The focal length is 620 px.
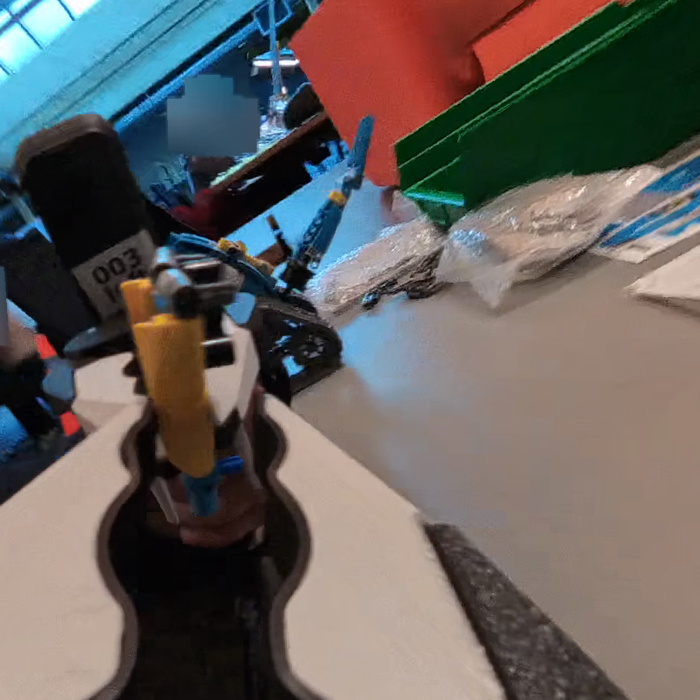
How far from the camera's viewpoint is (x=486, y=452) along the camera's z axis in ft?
1.123

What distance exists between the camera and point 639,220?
1.699 feet

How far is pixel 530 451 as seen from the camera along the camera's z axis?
32.6cm

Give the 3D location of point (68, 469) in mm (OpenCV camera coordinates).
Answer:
(-48, 21, 97)

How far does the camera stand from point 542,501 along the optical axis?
0.289 m

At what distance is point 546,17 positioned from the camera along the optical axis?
78.8 cm

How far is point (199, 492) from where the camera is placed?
0.525ft

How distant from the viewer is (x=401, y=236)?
710 millimetres

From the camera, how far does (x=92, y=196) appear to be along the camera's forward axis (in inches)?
10.43

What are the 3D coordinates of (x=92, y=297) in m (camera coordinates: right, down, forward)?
(-0.123, -0.023, 0.285)

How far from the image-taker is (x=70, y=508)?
0.287 ft

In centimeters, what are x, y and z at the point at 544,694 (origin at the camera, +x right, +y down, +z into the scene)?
(2.1, 3.9, 7.0)
